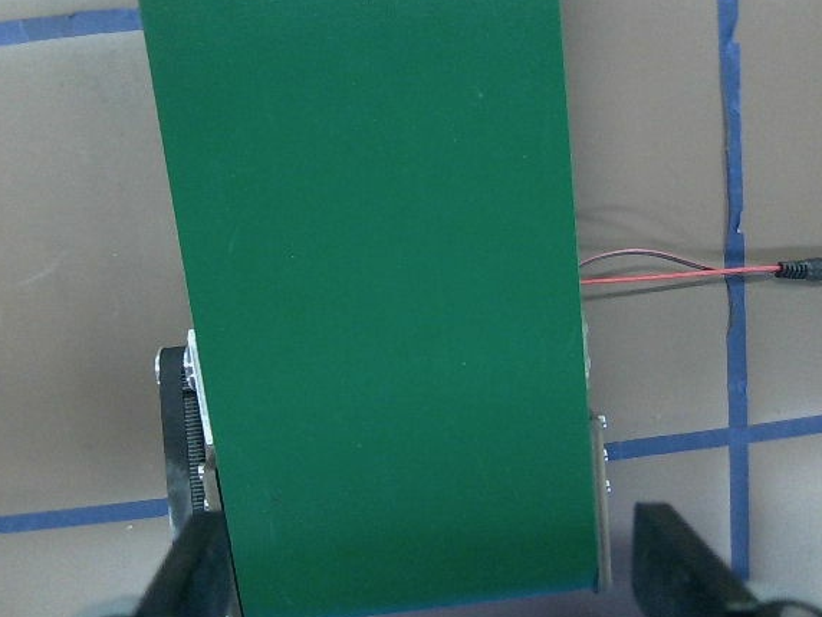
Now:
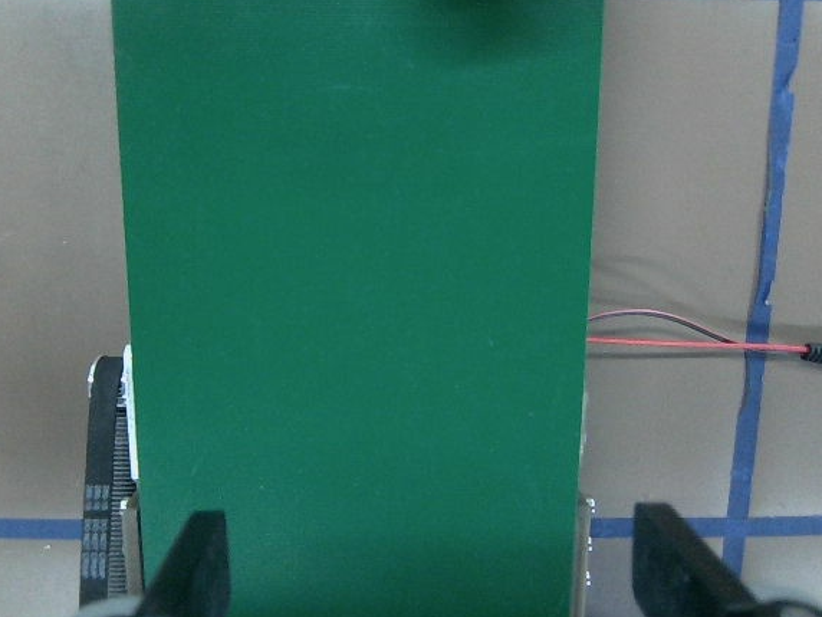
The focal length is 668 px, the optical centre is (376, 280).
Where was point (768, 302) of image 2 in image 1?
[739, 230]
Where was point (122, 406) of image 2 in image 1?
[188, 387]
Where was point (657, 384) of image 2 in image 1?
[651, 315]
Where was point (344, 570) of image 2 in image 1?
[396, 500]
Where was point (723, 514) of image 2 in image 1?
[725, 424]
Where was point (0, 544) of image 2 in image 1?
[88, 530]
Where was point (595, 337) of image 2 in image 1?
[588, 279]
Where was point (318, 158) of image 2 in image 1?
[332, 150]
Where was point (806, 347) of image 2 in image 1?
[779, 265]
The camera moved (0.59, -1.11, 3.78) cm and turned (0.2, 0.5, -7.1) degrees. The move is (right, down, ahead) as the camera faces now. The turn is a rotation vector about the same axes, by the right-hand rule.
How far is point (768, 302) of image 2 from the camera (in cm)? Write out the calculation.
Same point in image 1: (739, 230)
Lens distortion: small
With the camera's turn undone = (739, 230) rotated by (-0.2, -0.5, 7.1) degrees = (735, 277)
Shift in x = 735 − 768 = -33 px
Pixels from centre = 735 − 376 = 359 px
Depth = (focal length × move right − pixels from centre × move ahead) ÷ shift = (668 × 0.59 − 359 × 3.78) ÷ (-33) = (394.12 − 1357.02) ÷ (-33) = -962.9 ÷ (-33) = 29.2 cm
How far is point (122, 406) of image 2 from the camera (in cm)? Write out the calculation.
Same point in image 1: (188, 387)
Lens distortion: small
With the camera's turn undone = (188, 387) rotated by (-0.2, -0.5, 7.1) degrees = (170, 365)
Shift in x = 170 − 122 = 48 px
Pixels from centre = 170 − 376 = -206 px
Depth = (focal length × move right − pixels from centre × move ahead) ÷ shift = (668 × 0.59 − (-206) × 3.78) ÷ 48 = (394.12 − (-778.68)) ÷ 48 = 1172.8 ÷ 48 = 24.4 cm
